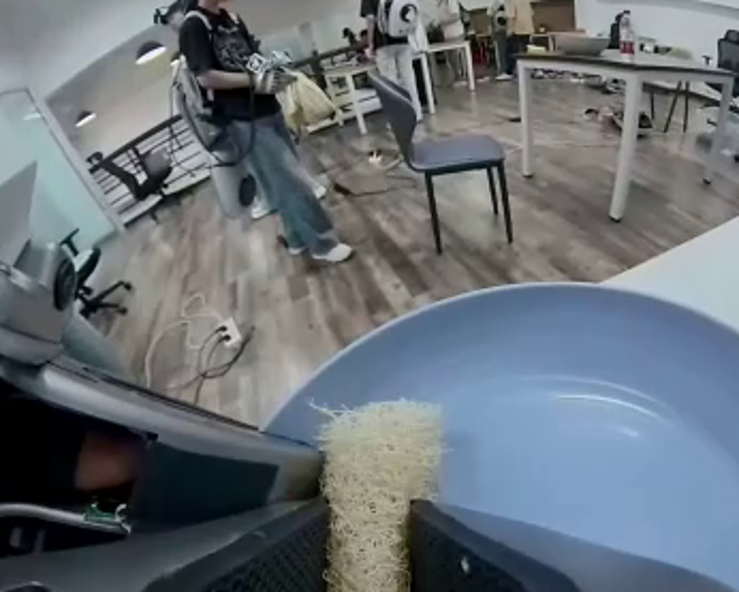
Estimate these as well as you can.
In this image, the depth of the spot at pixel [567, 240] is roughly 139.9 cm.
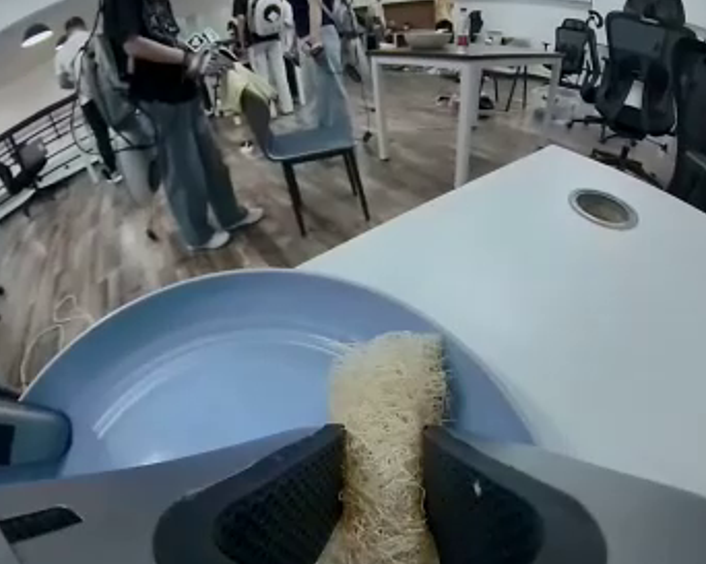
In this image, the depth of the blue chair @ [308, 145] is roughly 135.1 cm.
